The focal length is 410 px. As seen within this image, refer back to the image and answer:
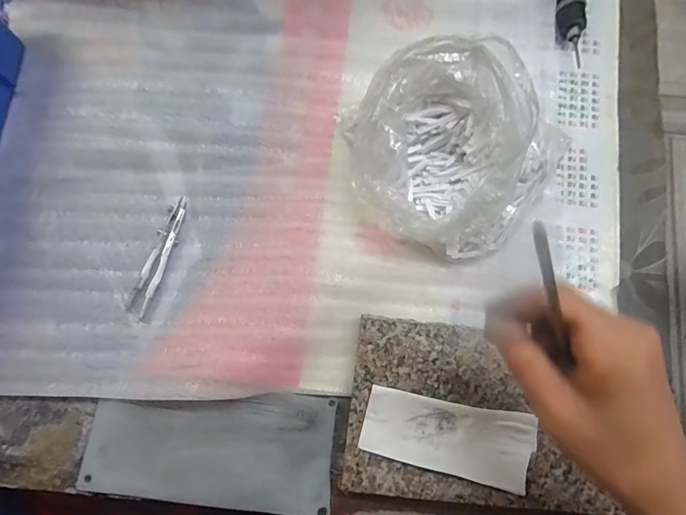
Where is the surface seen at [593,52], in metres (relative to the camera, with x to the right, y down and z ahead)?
(0.259, -0.210, 0.415)

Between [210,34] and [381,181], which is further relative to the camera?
[210,34]

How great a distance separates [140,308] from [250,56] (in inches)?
10.35

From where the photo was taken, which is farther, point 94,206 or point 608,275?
point 94,206

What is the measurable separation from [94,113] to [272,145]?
16.6cm

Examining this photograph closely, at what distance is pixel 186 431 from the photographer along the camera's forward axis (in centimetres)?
34.2

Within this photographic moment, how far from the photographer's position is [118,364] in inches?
14.12

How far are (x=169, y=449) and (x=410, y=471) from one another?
198mm

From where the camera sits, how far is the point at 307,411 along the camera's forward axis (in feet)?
1.102

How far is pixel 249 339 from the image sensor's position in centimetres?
33.8

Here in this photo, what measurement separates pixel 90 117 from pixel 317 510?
40.2 centimetres

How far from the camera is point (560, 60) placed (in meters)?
0.411

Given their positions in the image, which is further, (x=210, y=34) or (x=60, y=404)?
(x=210, y=34)

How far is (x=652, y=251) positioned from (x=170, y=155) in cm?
46.0

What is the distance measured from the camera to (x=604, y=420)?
17.7 cm

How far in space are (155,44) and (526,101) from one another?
0.355 meters

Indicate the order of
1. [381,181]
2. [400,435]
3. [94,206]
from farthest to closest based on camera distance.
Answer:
1. [94,206]
2. [381,181]
3. [400,435]

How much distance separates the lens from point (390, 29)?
1.411ft

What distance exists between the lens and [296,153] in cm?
40.4

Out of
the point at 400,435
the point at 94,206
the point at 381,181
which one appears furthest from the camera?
the point at 94,206

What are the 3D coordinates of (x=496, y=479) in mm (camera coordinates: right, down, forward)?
(117, 169, 295)

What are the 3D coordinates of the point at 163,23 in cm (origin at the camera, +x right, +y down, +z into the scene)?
(-17.8, -23.3, 43.8)

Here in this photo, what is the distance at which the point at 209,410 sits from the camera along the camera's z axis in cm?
34.1
